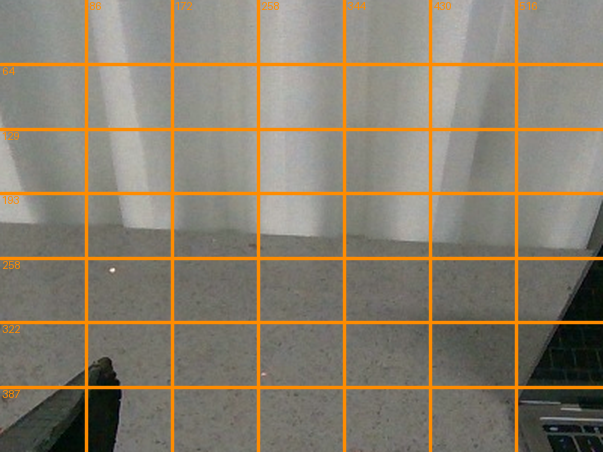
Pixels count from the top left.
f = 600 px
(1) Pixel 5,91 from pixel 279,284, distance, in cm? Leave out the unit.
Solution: 32.3
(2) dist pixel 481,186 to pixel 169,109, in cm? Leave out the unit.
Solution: 32.5
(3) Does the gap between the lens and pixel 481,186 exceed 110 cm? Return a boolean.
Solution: False
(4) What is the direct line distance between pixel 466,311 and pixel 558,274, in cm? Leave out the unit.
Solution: 13.0
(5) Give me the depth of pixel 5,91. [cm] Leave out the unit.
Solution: 58.6
